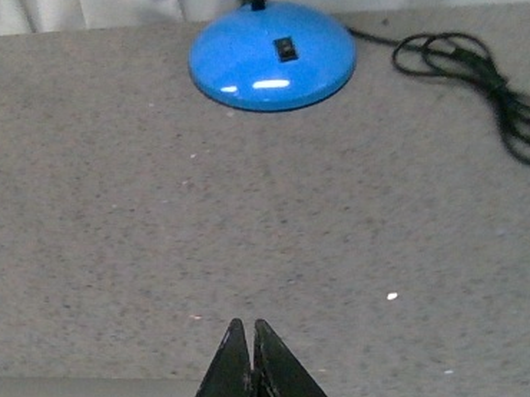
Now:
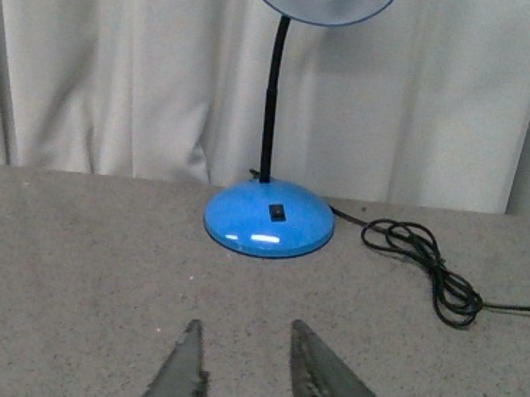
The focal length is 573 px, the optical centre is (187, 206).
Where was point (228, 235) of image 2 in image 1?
[224, 88]
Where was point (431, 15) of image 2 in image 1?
out of view
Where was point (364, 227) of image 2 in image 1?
[395, 47]
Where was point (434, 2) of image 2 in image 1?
out of view
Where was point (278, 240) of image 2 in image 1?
[288, 83]
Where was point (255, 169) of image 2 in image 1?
out of view
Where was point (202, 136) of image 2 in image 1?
out of view
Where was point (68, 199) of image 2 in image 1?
[11, 75]
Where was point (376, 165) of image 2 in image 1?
out of view
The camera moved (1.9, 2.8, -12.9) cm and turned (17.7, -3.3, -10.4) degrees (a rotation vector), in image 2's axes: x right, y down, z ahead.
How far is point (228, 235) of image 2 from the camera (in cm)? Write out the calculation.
Same point in image 1: (224, 88)
Lens distortion: small
Without the rotation = (224, 88) rotated by (-17.7, 3.3, 10.4) degrees = (261, 277)
Shift in y = 277 - 235 = 42 px
Pixels from centre = 277 - 206 = 71 px
Depth = (focal length * move down - pixels from centre * move ahead) / shift = (573 * 2.8 - 71 * (-12.9)) / 42 = (1604.4 - (-915.9)) / 42 = 2520.3 / 42 = 60.0 cm
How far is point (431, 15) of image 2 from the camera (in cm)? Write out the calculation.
Same point in image 1: out of view, so can't triangulate
Estimated depth ~ 58.3 cm
